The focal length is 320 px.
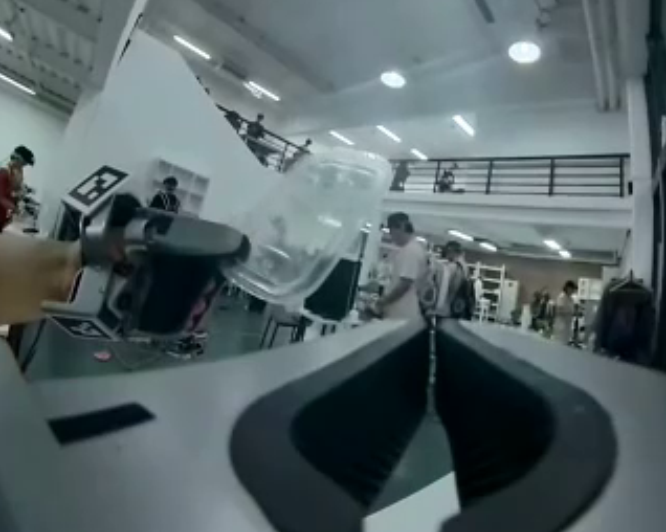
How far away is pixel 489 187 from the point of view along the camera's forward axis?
18.362ft

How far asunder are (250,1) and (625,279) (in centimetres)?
825.0

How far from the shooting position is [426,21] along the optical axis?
4.40m

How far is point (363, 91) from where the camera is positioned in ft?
23.67

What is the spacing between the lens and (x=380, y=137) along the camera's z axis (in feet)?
25.04

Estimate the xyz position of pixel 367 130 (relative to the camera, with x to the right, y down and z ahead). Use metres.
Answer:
(0.789, -3.515, 7.857)

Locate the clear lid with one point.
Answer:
(300, 225)

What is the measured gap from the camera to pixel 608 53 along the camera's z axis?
2629mm

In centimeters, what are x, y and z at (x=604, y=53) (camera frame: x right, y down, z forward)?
(379.4, -289.4, 266.8)

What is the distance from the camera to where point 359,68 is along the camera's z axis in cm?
667.4

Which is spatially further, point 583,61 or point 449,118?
point 449,118

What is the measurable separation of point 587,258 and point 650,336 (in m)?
4.35

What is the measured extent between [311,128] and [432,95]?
3598 millimetres

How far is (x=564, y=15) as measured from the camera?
2.89 meters

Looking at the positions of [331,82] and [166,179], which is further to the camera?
[331,82]

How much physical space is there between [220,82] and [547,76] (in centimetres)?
911.8

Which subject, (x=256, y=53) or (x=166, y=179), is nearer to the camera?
(x=166, y=179)

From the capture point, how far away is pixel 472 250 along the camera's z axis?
7.34 metres
